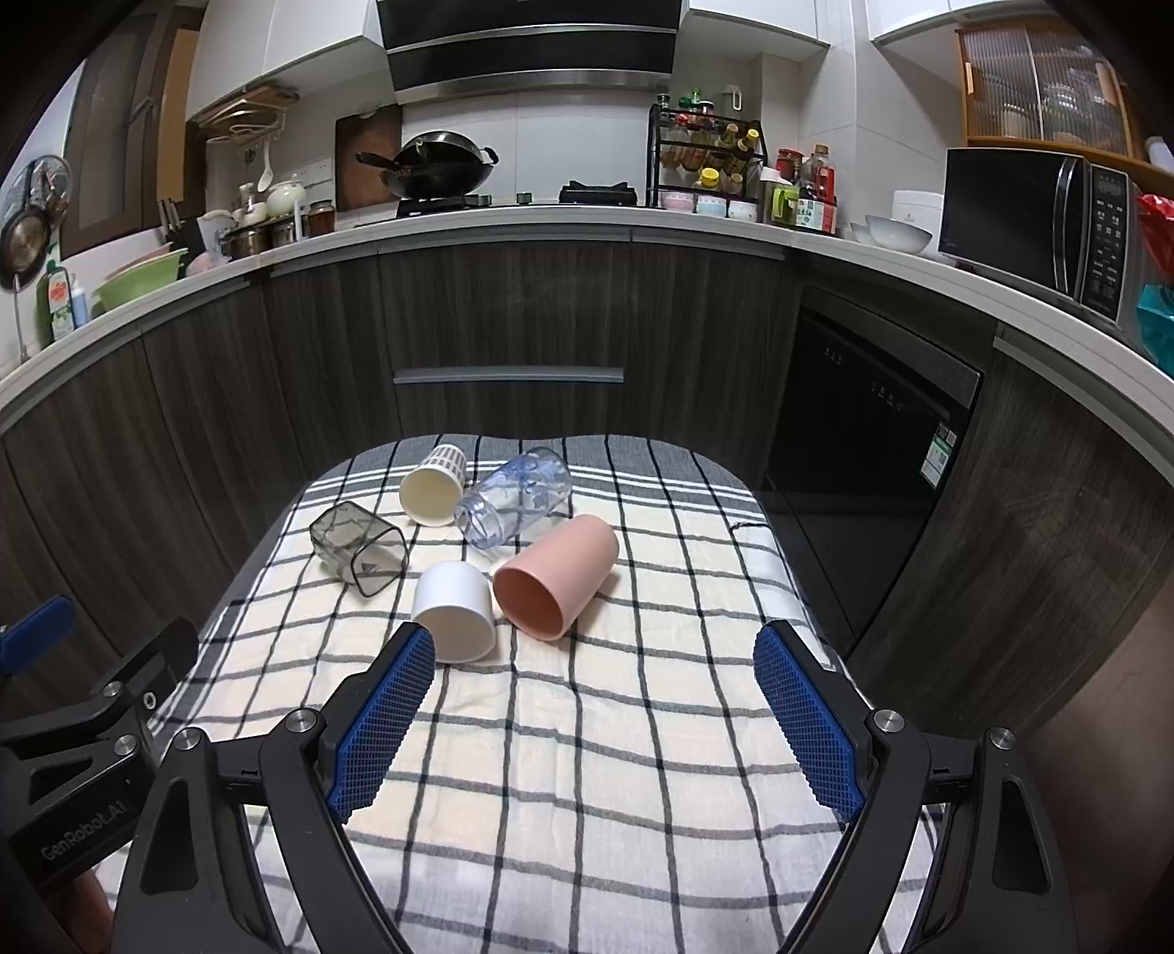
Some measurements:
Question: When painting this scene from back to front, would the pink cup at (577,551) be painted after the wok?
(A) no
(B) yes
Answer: (B) yes

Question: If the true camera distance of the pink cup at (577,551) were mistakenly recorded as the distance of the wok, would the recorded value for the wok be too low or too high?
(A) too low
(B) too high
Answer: (A) too low

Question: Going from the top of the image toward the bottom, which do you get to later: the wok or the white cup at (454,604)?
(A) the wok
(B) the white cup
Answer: (B) the white cup

